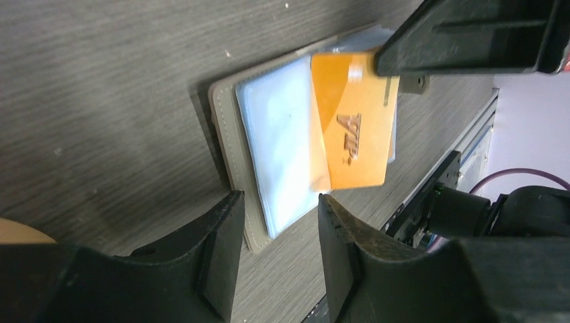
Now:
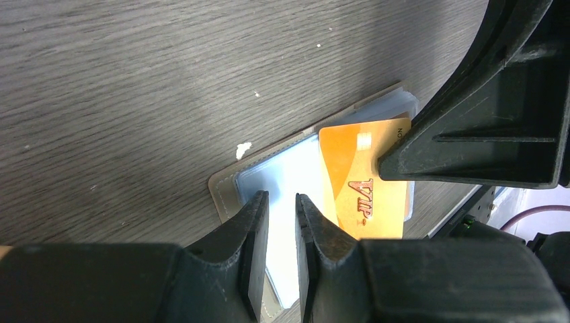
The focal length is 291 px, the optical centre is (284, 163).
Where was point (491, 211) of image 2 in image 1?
[458, 179]
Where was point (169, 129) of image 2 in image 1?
[138, 88]
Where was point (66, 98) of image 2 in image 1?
[16, 48]
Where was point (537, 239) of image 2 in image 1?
[500, 199]
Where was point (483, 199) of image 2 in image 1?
[450, 167]
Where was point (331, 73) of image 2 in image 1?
[300, 35]
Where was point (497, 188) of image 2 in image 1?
[463, 157]
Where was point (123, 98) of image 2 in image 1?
[84, 51]
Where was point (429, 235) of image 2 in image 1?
[404, 203]
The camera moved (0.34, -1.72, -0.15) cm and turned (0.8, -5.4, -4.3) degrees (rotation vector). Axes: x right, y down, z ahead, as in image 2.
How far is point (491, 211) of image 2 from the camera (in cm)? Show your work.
Same point in image 1: (458, 179)
Lens distortion: small
Corrected for the turn = (458, 179) rotated by (-0.8, 5.4, 4.3) degrees = (496, 199)
Parallax in y = 199 - 211 = -12 px
Pixels from centre = 199 - 163 = 36 px
Depth = (focal length * move down - pixels from centre * move ahead) / parallax = (291 * (-1.72) - 36 * (-0.15)) / (-12) = (-500.52 - (-5.4)) / (-12) = -495.12 / (-12) = 41.3 cm
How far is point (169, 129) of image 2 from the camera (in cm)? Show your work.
Same point in image 1: (138, 88)
Lens distortion: small
Corrected for the turn = (138, 88) rotated by (-0.8, 5.4, 4.3) degrees = (177, 86)
Parallax in y = 86 - 129 = -43 px
Pixels from centre = 86 - 163 = -77 px
Depth = (focal length * move down - pixels from centre * move ahead) / parallax = (291 * (-1.72) - (-77) * (-0.15)) / (-43) = (-500.52 - 11.55) / (-43) = -512.07 / (-43) = 11.9 cm
